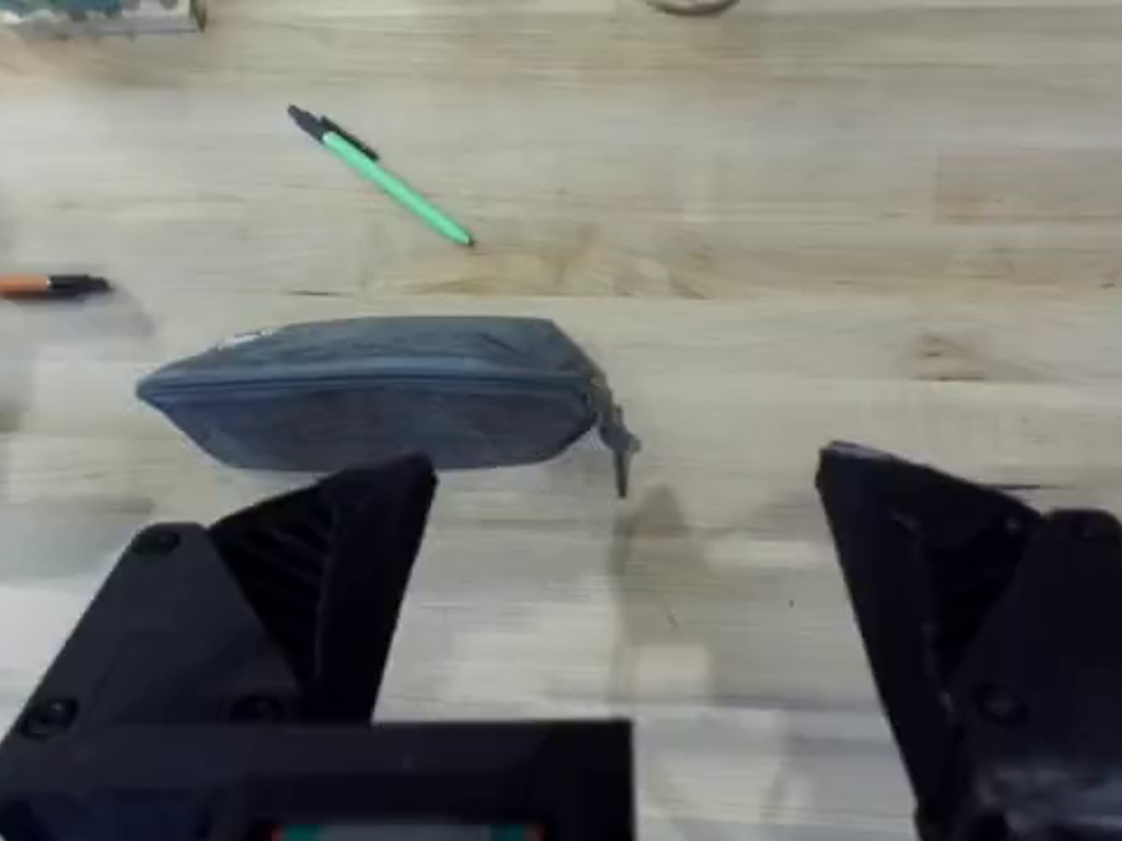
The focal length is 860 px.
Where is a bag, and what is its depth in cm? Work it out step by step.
Pixel: (319, 397)
Edges: (151, 375), (619, 410)
Apparent size = √((619 − 151)² + (410 − 375)²) = 469 px
Real size ≈ 23.6 cm
Distance = focal length × real size / apparent size = 860 × 23.6 / 469 = 43.3 cm
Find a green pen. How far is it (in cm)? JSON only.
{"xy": [319, 127], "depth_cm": 52.5}
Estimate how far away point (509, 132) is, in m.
0.522
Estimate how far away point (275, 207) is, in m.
0.527
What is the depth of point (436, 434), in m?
0.437
